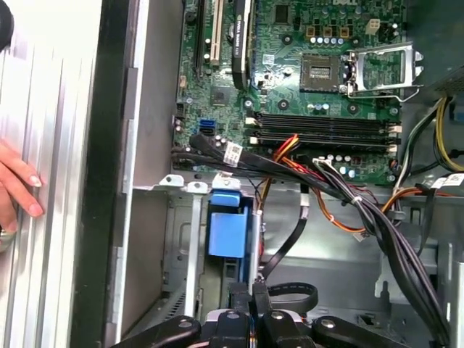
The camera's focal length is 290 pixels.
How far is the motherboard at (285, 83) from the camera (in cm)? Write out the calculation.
True size ~ 23.6 cm
Edges: (179, 75), (393, 92)
Size in the image = sqrt((393 - 179)**2 + (92 - 75)**2) = 215 px
Depth = focal length * true size / size in the image = 290 * 23.6 / 215 = 31.8 cm
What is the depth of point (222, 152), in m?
0.252
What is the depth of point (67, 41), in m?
0.361
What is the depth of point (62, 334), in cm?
34.1
